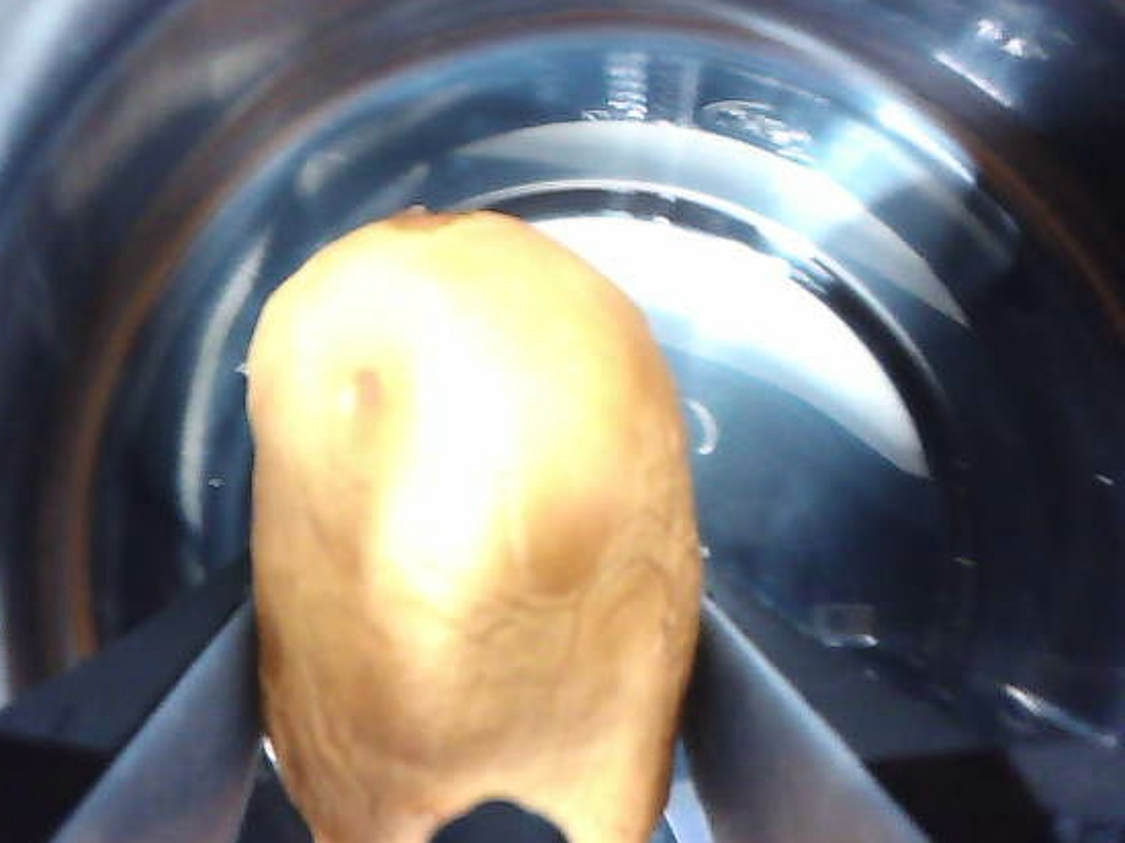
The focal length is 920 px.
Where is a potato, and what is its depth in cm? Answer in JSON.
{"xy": [471, 553], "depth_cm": 7.8}
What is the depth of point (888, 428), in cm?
17.3
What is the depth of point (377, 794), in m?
0.083
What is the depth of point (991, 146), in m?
0.147
